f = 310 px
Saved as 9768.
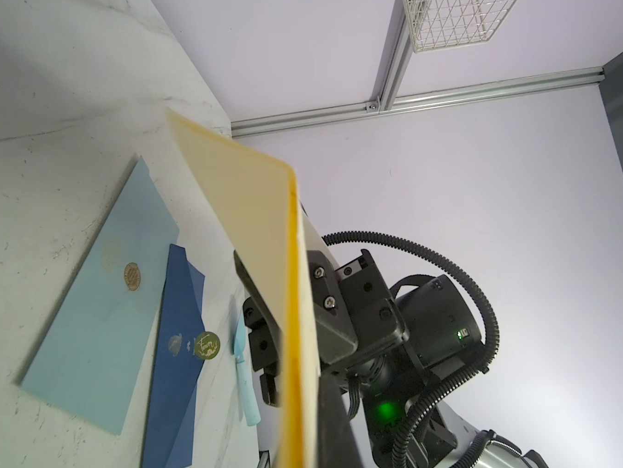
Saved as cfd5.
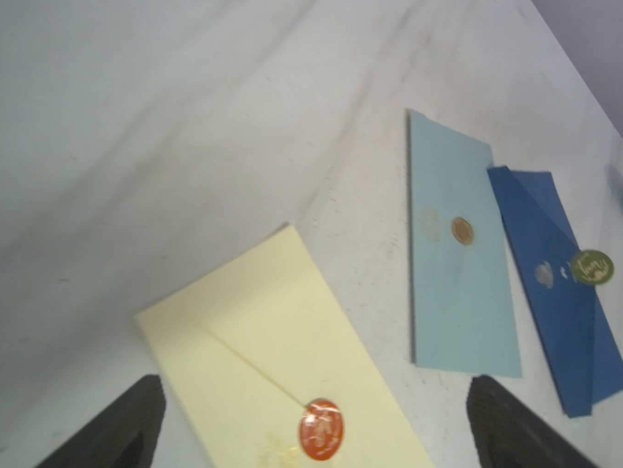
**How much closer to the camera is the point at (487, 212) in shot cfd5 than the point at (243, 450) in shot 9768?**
11.1in

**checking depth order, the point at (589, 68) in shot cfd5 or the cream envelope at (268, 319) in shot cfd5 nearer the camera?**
the cream envelope at (268, 319) in shot cfd5

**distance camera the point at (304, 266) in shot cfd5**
8.9in

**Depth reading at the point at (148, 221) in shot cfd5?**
7.8in

